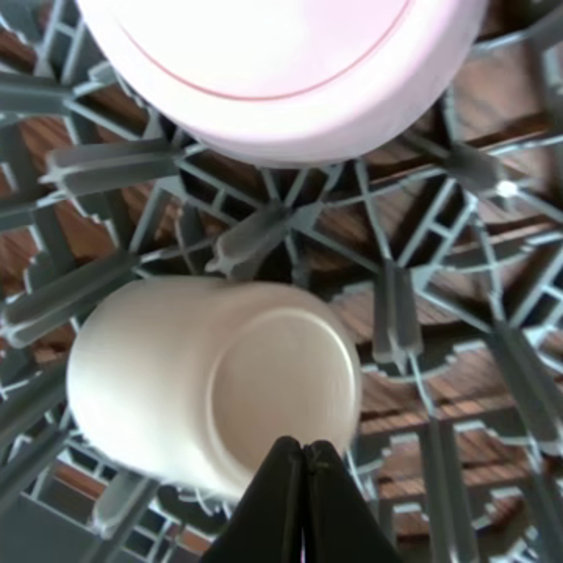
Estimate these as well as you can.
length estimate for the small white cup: 9.9 centimeters
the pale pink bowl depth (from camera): 11.8 centimeters
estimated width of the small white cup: 6.5 centimeters
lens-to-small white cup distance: 14.1 centimeters
